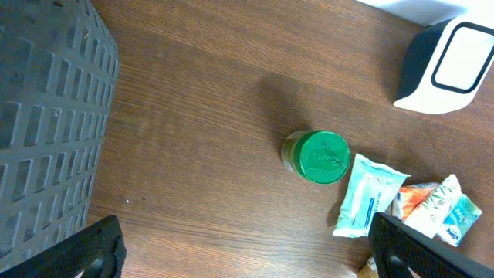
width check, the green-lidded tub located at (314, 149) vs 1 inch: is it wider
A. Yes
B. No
A.

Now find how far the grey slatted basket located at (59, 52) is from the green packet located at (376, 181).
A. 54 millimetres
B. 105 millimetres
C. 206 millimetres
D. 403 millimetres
D.

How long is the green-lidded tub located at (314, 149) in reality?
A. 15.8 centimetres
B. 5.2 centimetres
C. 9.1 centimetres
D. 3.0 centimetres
C.

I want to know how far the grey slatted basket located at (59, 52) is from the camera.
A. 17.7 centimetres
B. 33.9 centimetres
A.

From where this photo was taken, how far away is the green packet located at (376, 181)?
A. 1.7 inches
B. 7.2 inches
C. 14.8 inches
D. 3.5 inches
C.

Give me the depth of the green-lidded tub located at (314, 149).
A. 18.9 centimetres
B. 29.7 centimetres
B.

